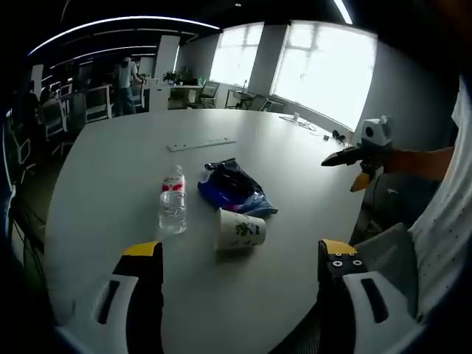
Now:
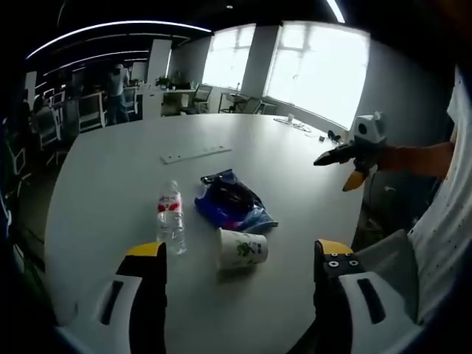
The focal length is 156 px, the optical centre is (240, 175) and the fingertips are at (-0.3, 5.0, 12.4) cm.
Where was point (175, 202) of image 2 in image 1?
[179, 183]
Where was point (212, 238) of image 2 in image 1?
[212, 219]
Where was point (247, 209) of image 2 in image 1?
[248, 194]
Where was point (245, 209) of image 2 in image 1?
[246, 194]
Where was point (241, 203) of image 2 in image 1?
[242, 188]
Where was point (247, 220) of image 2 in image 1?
[247, 205]
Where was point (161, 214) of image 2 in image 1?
[164, 194]
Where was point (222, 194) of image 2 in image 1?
[225, 180]
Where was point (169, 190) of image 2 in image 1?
[173, 173]
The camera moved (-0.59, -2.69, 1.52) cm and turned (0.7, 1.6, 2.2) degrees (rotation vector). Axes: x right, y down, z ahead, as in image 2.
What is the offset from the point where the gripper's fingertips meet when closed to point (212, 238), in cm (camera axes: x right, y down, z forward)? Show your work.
Match in image 1: (212, 219)
Lens distortion: too large to triangulate
Estimated depth ~ 28.9 cm
Right of the camera ~ -5.6 cm
Down from the camera ~ 12.7 cm
Offset = (right, down, depth) - fingertips = (-5.6, 12.7, 28.9) - (-0.3, 5.0, 12.4) = (-5.3, 7.7, 16.5) cm
Between the fingers? no
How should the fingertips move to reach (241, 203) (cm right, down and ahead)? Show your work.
Match in image 1: (242, 188)
Lens distortion: small
With the camera's turn undone = (242, 188) rotated by (-0.7, -1.6, -2.2) degrees = (238, 190)
Parallax in y = 190 - 203 = -13 px
Pixels from centre = 190 - 175 = 15 px
Depth = (focal length * move down - pixels from centre * move ahead) / parallax = (156 * (-2.69) - 15 * 1.52) / (-13) = (-419.64 - 22.8) / (-13) = -442.44 / (-13) = 34.0 cm
Right of the camera = (x - centre x) * depth / focal length = (241 - 240) * 34.0 / 156 = 0.2 cm
Down from the camera = (y - centre y) * depth / focal length = (203 - 175) * 34.0 / 156 = 6.1 cm
Offset = (right, down, depth) - fingertips = (0.2, 6.1, 34.0) - (-0.3, 5.0, 12.4) = (0.5, 1.1, 21.6) cm
Between the fingers? no
